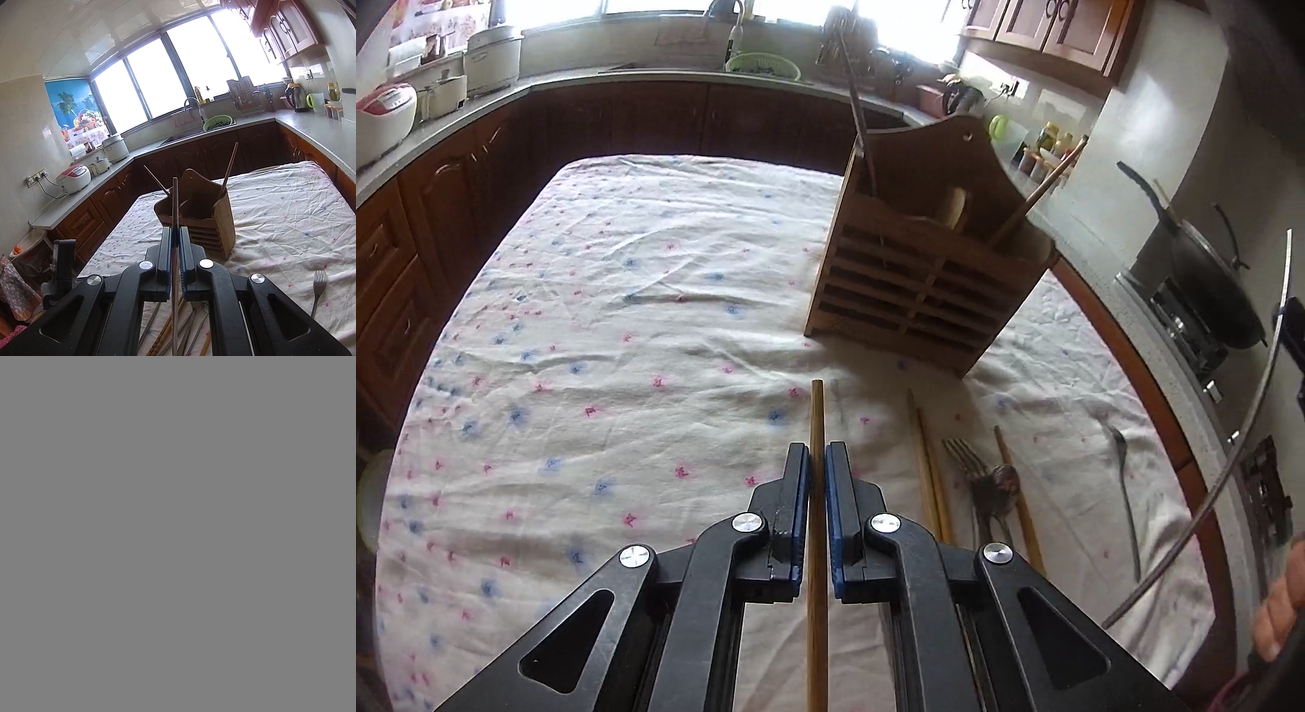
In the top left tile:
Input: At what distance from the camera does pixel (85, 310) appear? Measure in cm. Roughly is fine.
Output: 4 cm
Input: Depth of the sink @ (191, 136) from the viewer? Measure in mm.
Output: 1496 mm
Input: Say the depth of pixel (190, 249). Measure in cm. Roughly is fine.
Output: 9 cm
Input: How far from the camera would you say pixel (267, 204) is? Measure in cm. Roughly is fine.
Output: 42 cm
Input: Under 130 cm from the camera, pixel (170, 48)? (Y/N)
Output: N
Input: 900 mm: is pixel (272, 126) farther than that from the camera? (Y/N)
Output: Y
